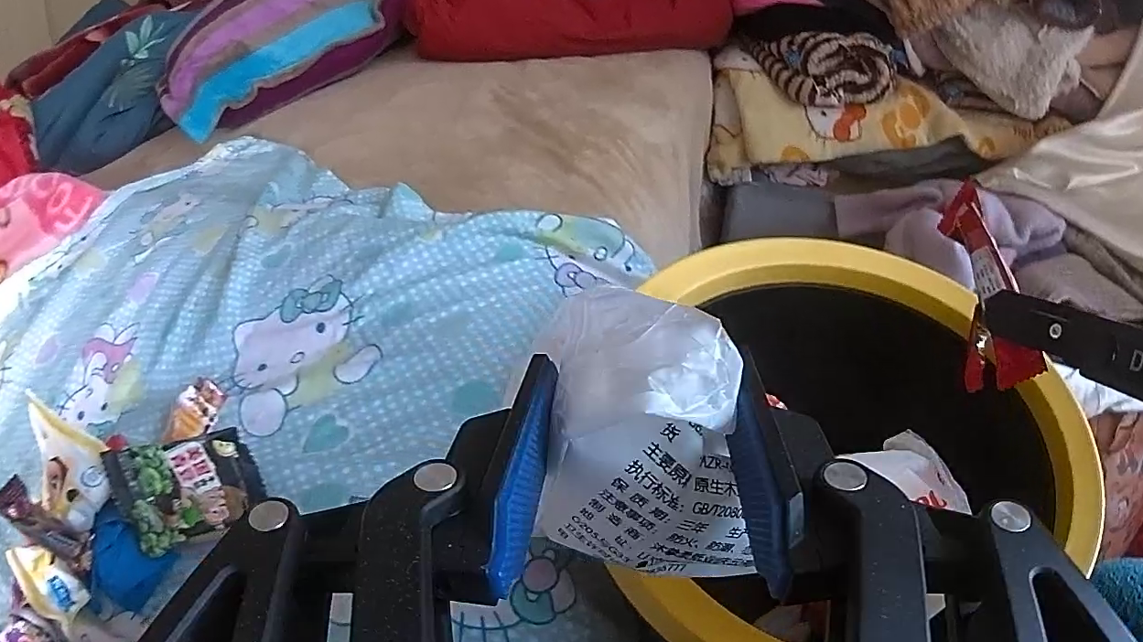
If the camera swivels sideways, in which direction, left or right, is the red wrapper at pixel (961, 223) lost before it is ever centred? Answer in JSON. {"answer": "left"}
Hit the red wrapper from its right side, as seen in the image: would it move toward the picture's middle? Answer in JSON. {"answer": "yes"}
